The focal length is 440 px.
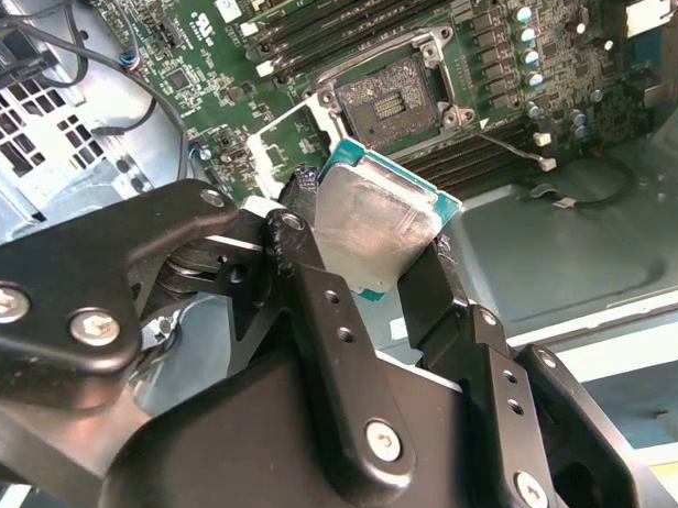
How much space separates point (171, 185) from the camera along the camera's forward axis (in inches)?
3.90

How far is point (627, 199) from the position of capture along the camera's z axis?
266 millimetres

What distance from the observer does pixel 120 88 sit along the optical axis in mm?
303

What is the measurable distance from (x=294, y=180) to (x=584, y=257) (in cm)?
19.4

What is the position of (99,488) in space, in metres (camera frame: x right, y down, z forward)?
(-0.030, 0.029, 0.054)

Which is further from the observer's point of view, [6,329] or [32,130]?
[32,130]

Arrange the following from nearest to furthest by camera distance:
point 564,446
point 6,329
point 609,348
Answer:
point 6,329, point 564,446, point 609,348

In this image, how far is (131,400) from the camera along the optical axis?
0.207ft

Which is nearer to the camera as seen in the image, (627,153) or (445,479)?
(445,479)

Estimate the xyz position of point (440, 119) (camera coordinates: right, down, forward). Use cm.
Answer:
(6.9, -9.2, 29.6)

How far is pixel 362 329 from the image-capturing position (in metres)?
0.083

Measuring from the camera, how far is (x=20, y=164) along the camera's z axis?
252mm

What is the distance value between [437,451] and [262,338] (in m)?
0.043

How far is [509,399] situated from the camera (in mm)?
86

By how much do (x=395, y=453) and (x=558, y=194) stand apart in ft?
0.938

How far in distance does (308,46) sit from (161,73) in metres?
0.100

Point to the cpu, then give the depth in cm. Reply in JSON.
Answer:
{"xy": [368, 227], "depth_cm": 14.3}

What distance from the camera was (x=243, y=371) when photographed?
7.2 centimetres
